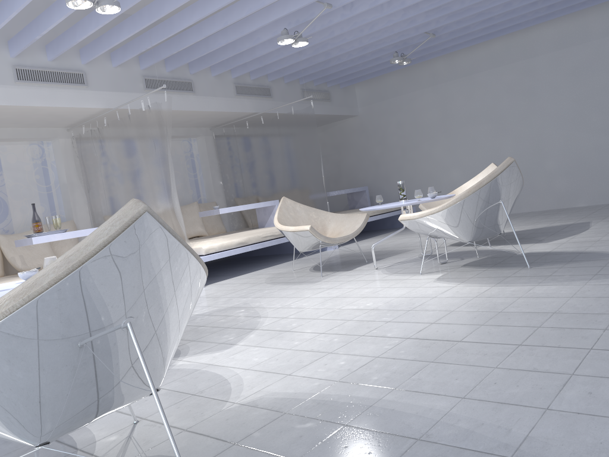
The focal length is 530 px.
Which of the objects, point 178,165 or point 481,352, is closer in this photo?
point 481,352

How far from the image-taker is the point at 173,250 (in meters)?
1.31

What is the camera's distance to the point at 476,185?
3.51 m

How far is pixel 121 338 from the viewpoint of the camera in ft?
4.23

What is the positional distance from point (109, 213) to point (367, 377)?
4724 mm

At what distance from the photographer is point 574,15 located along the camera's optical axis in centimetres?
692

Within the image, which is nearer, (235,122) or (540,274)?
(540,274)

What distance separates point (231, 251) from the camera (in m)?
5.46

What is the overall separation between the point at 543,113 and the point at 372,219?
2.78m

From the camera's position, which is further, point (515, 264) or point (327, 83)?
point (327, 83)

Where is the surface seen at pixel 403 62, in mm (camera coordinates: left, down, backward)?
(-1279, -2148, -6814)

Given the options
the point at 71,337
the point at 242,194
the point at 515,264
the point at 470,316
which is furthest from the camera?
the point at 242,194

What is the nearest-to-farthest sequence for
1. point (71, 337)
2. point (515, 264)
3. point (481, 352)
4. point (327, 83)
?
point (71, 337), point (481, 352), point (515, 264), point (327, 83)

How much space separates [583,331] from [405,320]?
2.79 ft

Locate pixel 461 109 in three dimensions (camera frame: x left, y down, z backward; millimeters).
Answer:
(-2403, -1829, -8088)

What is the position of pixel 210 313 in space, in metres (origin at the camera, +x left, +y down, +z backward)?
(0.67, 0.61, -3.75)

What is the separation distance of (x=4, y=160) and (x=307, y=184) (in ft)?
11.7

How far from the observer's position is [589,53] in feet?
22.6

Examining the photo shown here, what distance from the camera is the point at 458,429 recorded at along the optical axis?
145cm

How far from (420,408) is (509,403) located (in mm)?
262

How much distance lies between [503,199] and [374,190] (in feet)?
18.7

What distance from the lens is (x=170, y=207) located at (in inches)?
205

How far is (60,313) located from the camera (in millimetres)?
1136
